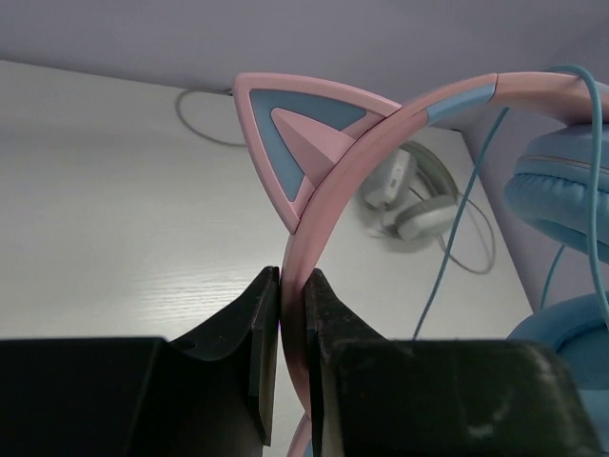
Prompt: Camera-to-pixel (240, 63) range?
Response: 55.6cm

Prompt: If I'm looking through this camera, how far away is the cat ear at (294, 133)?
Response: 11.7cm

Prompt: Is it pixel (440, 100) or pixel (257, 63) that's closer to the camera?
Response: pixel (440, 100)

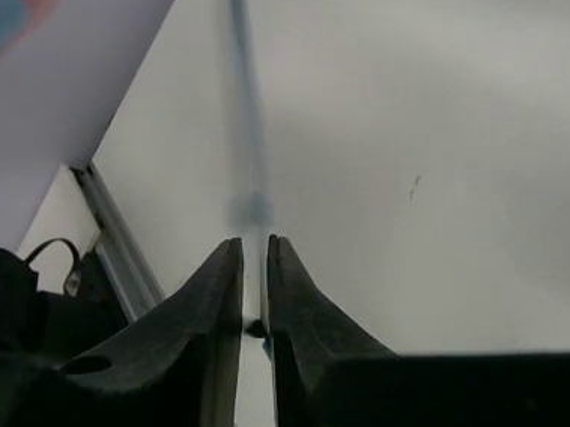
Prompt: Camera-to-pixel (474, 220) range?
Response: 28.6cm

Prompt: If I'm looking through this camera, how far away is pixel (391, 45)?
Response: 36.2cm

Prompt: Is it pixel (548, 311) or pixel (345, 345) that's closer to the camera?
Response: pixel (345, 345)

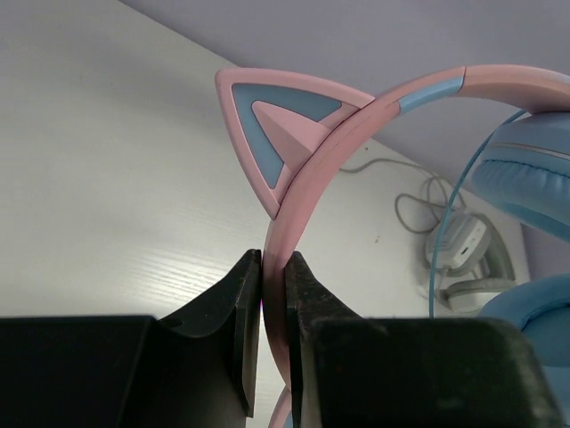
Prompt: Camera-to-cat ear at (271, 125) range?
Response: 11.8cm

Prompt: If I'm looking through this camera, how far away is the headband at (307, 169)?
Response: 11.9cm

Prompt: Is it pixel (21, 238) or pixel (404, 22) that's closer to the camera?
Response: pixel (21, 238)

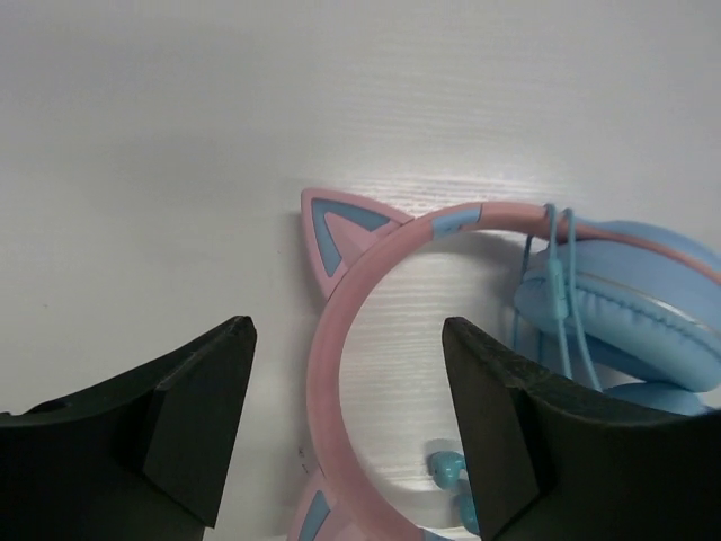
Prompt: Camera-to-headband at (323, 373) range?
Response: 19.0cm

Prompt: If I'm looking through this camera, how far away is pixel (374, 517)?
Response: 18.6cm

Prompt: Is it pixel (504, 30) or pixel (634, 287) that's closer to the camera?
Response: pixel (634, 287)

